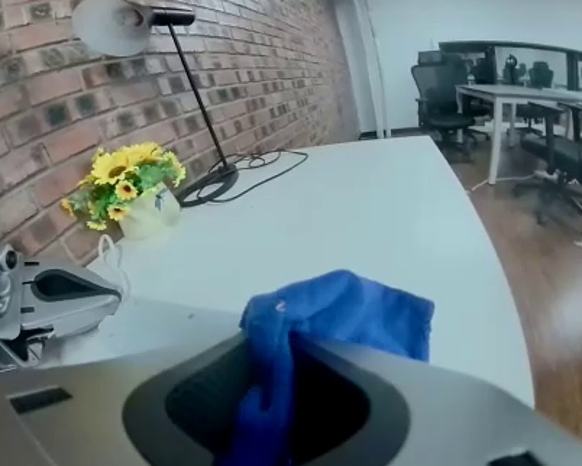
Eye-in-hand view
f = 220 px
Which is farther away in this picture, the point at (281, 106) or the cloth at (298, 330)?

When the point at (281, 106) and the cloth at (298, 330) are compared by camera distance, the farther is the point at (281, 106).

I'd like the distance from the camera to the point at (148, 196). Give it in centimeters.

From where the picture was taken, the point at (148, 196) is about 34cm away.

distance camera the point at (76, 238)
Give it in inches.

From the viewpoint of this photo, the point at (76, 238) is 12in away.

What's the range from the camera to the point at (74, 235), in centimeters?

The z-distance from the camera to the point at (74, 235) is 31cm.

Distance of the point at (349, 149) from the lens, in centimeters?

In camera coordinates, the point at (349, 149) has a depth of 51cm.

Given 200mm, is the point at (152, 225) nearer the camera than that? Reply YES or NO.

NO

